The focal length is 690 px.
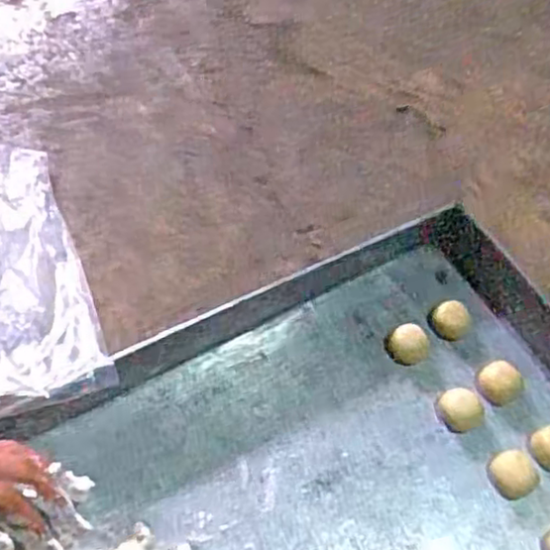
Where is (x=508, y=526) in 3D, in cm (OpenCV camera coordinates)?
(15.5, 16.8, 47.5)

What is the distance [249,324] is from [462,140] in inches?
10.81

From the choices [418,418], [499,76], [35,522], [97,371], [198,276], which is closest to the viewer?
[35,522]

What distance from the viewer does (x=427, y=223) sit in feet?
1.752

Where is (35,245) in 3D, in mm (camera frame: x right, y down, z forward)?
(-183, -23, 513)

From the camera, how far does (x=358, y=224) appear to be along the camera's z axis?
58.4cm

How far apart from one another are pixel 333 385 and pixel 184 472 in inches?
4.92

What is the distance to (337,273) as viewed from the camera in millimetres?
539

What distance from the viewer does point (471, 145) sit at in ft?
2.090

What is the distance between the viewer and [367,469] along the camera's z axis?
49.1 cm

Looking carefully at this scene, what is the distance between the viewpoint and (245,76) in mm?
654

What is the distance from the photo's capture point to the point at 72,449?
47.6 cm

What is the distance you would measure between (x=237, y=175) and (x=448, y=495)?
30.9 centimetres

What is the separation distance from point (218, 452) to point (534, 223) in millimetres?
333

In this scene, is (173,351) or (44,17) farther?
(44,17)

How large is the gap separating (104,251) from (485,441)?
32.8cm

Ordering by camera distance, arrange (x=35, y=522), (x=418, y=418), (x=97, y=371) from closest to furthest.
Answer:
(x=35, y=522) < (x=97, y=371) < (x=418, y=418)

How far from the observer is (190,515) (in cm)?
46.3

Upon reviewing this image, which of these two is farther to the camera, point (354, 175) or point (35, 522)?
point (354, 175)

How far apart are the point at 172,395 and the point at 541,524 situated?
26.3 cm

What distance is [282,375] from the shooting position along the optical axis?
515mm

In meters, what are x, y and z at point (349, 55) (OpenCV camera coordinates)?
(0.072, -0.214, 0.673)

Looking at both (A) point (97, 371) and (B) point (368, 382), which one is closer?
(A) point (97, 371)
